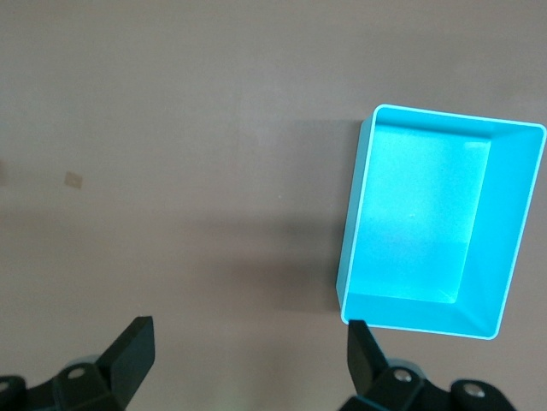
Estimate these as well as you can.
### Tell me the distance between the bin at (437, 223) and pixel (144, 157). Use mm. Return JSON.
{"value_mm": 502}

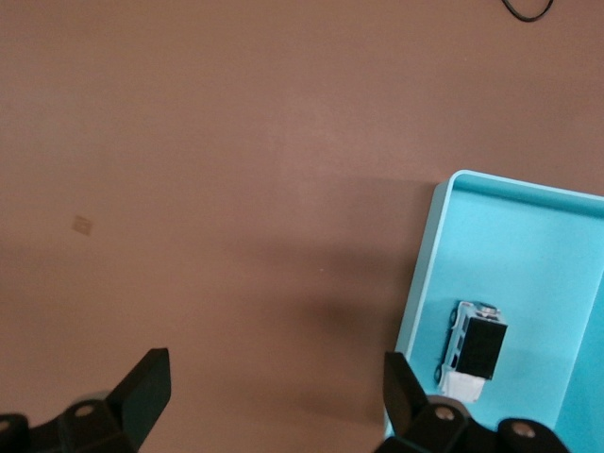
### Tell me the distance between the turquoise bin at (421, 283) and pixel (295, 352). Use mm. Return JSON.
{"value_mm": 203}

